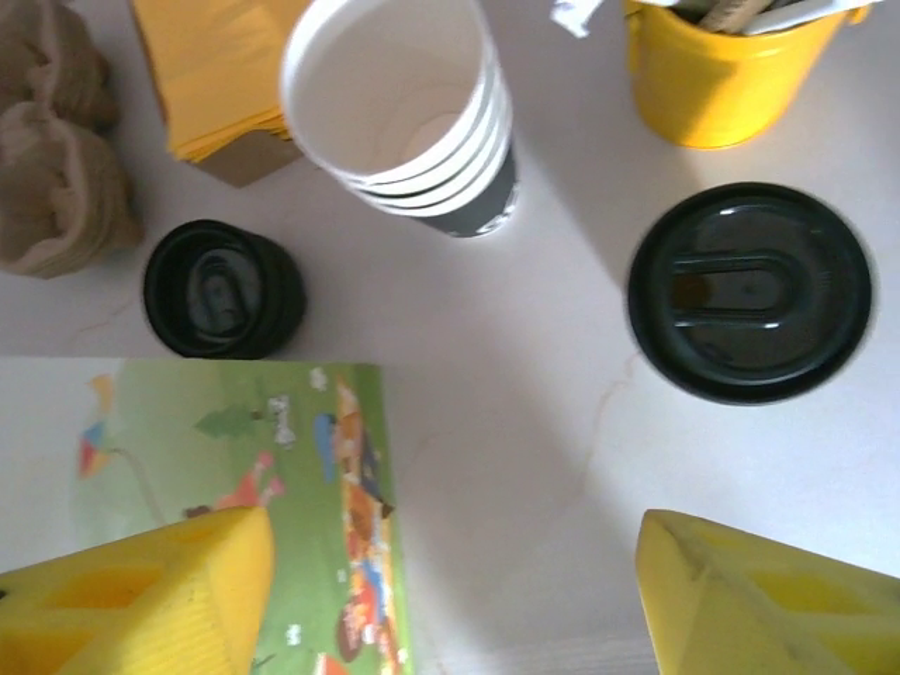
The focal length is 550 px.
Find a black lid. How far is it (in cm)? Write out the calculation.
Position in the image: (751, 281)
Edges: (750, 183), (750, 402)
Apparent span = 402 - 183 = 219 px
Real span ≈ 8.6 cm
Depth = focal length × real span / apparent span = 550 × 8.6 / 219 = 21.6 cm
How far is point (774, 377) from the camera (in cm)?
20.3
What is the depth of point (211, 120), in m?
0.356
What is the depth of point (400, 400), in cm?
37.1
